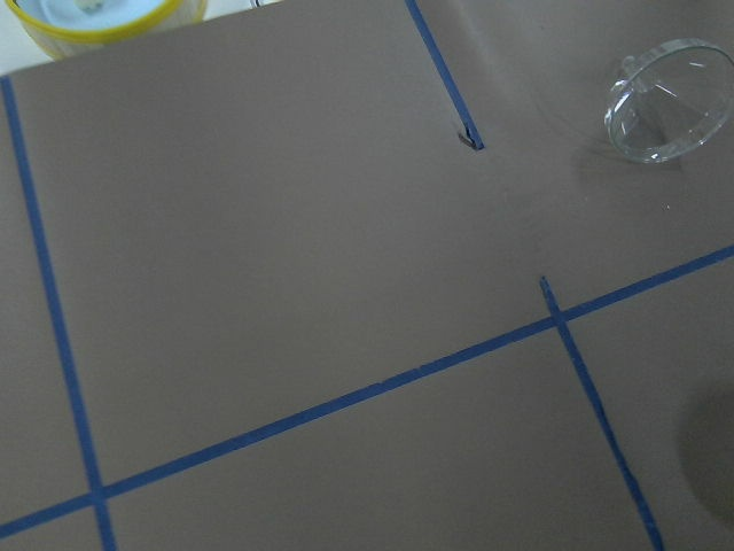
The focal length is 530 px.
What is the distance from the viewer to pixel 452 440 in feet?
1.43

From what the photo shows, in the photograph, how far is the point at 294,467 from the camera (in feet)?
1.39

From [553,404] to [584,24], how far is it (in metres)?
0.39

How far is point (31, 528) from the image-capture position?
0.40m

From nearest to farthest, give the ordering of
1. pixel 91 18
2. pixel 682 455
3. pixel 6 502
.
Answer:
pixel 6 502 < pixel 682 455 < pixel 91 18

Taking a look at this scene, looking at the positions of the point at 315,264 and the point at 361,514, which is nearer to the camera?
the point at 361,514

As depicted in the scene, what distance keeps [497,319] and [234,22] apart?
0.38 metres

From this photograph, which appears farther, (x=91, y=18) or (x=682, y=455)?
(x=91, y=18)

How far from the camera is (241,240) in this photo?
467mm

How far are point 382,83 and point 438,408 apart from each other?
309 mm

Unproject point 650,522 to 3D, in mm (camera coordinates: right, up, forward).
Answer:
(230, -199, 430)

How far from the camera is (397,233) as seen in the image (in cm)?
47.8

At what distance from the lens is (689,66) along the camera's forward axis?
0.55 metres

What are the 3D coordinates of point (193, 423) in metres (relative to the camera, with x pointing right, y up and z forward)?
(-0.139, -0.116, 0.427)

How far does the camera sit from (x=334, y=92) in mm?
510

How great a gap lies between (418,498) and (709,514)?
0.793ft

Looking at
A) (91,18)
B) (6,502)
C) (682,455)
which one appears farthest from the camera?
(91,18)

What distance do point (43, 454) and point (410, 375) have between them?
0.30 meters

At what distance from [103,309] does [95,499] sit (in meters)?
0.15

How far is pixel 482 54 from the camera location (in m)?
0.53

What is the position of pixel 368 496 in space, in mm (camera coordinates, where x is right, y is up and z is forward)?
(1, -173, 422)

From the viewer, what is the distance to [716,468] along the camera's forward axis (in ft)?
1.46
